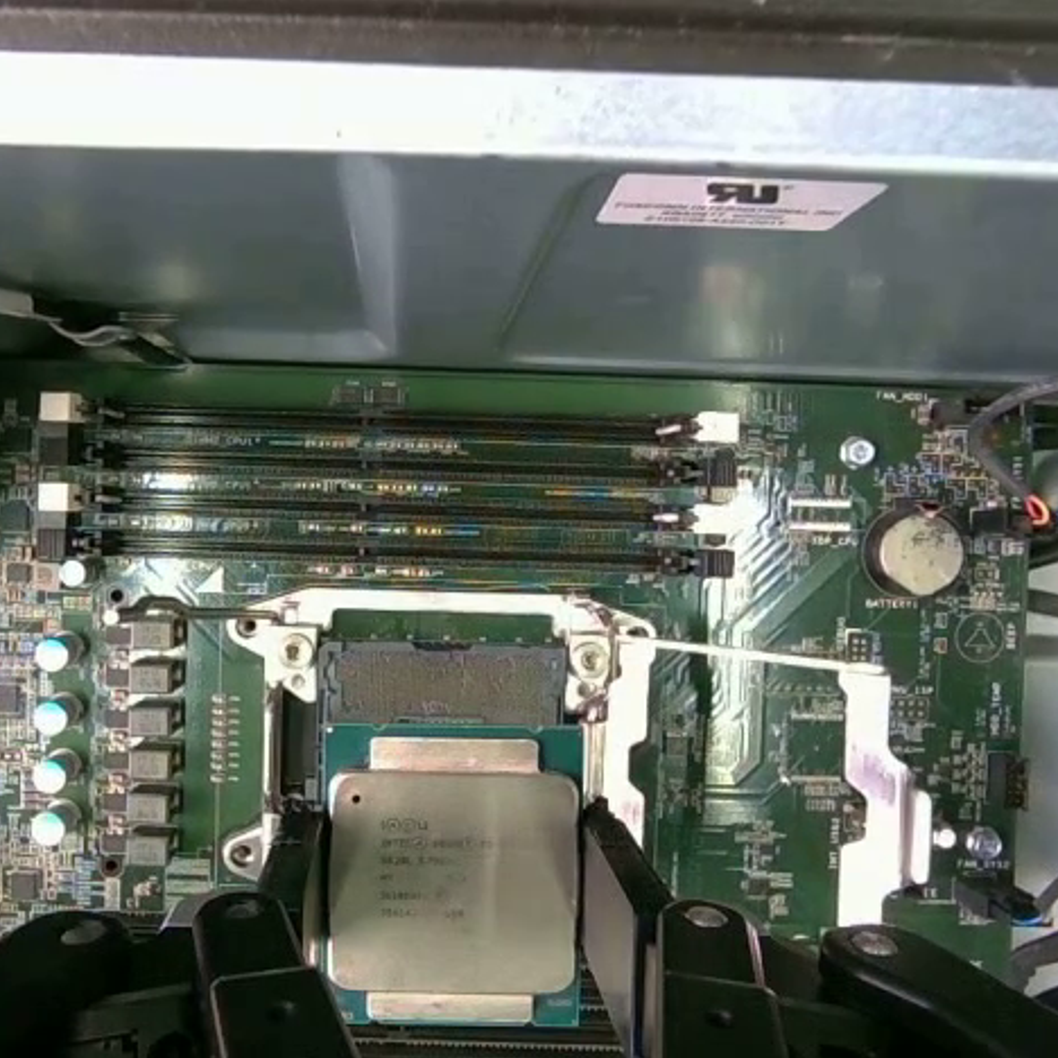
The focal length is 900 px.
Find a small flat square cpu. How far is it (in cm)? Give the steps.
Location: (453, 885)
Opposite edges: (453, 774), (453, 993)
Span in pixels = 993 - 774 = 219 px
Real span ≈ 3.8 cm
Depth = focal length * real span / span in pixels = 900 * 3.8 / 219 = 15.6 cm
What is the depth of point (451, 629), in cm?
22.0
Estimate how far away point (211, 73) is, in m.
0.068
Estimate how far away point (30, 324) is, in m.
0.194
